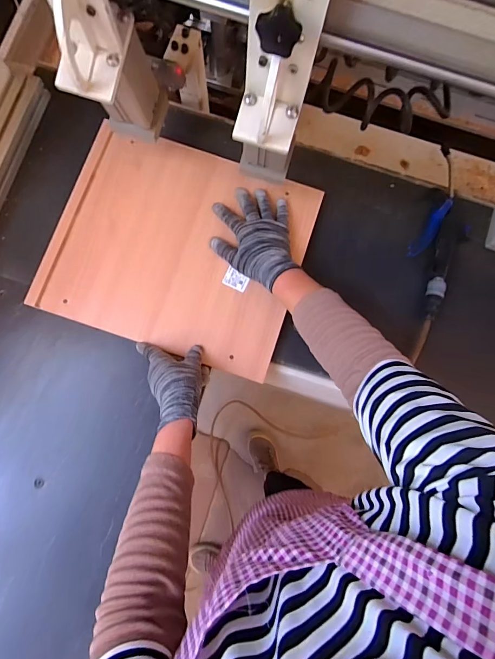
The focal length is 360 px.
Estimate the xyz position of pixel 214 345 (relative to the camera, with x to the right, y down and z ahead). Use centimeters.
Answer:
(-5.5, 2.7, 59.1)

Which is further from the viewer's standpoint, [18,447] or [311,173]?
[311,173]

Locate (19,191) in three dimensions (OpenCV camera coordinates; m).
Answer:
(-0.396, -0.241, 0.617)

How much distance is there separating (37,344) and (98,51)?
43.1 cm

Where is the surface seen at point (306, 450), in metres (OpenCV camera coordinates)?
(0.257, 0.526, 1.536)

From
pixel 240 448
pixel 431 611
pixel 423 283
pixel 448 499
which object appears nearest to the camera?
pixel 431 611

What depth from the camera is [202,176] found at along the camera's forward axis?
0.63 meters

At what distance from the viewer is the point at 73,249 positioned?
60.6 cm

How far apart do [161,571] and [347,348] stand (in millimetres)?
319

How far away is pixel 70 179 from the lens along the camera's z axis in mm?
619

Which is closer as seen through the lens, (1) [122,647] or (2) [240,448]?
(1) [122,647]

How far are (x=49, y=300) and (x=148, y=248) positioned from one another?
7.29 inches

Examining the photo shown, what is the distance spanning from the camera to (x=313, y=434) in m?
1.51

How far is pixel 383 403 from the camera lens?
36.0 cm

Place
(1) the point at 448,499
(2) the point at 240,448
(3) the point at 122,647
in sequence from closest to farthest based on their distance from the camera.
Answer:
(1) the point at 448,499 < (3) the point at 122,647 < (2) the point at 240,448

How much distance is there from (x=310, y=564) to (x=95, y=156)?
2.233 ft

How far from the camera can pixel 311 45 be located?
324 millimetres

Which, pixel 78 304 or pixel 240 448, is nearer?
pixel 78 304

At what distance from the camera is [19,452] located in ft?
1.87

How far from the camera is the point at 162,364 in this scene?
0.51 meters

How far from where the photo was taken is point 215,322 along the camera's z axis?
1.957 feet

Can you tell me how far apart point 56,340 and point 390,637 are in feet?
1.91

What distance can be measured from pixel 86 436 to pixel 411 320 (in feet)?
1.94
